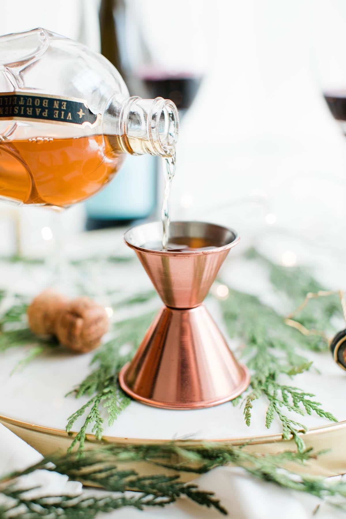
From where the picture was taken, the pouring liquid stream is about 305 mm away.
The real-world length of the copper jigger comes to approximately 79 mm.
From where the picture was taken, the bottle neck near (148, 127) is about 290 mm away.
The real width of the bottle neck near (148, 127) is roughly 26 mm.
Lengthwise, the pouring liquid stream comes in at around 43 mm.
